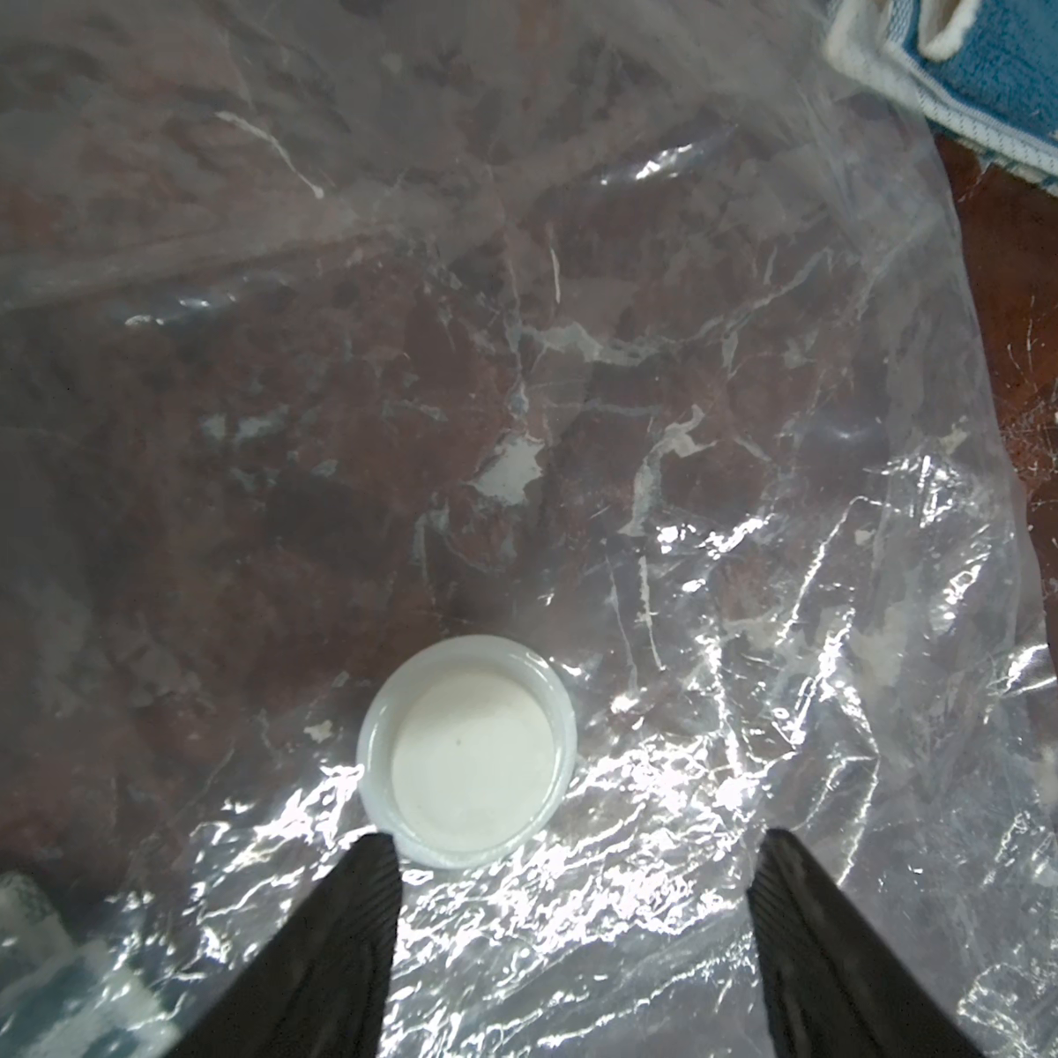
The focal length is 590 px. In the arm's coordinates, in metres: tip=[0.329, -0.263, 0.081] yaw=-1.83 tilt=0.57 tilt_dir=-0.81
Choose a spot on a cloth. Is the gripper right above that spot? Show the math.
Cloth: pixel (987, 63)
Spot straight below the gripper: (506, 743)
Error right in the image ≈ 0.135 m
Error up in the image ≈ 0.173 m
Image right, in the arm's axes = (cos(yaw), sin(yaw)) = (cos(-1.83), sin(-1.83)) = (-0.256, -0.967)
Image up, in the arm's axes = (-sin(yaw), cos(yaw)) = (0.967, -0.256)
Move = error right × image right + error up × image up = 0.135 × (-0.256, -0.967) + 0.173 × (0.967, -0.256) = (0.133, -0.175) m
Target = tip + move = (0.329, -0.263) + (0.133, -0.175) = (0.462, -0.438) m
Distance to move = √(0.133² + (-0.175)²) = 0.220 m
Lined up (within 0.02 m)? 0.220 ≥ 0.02, so no
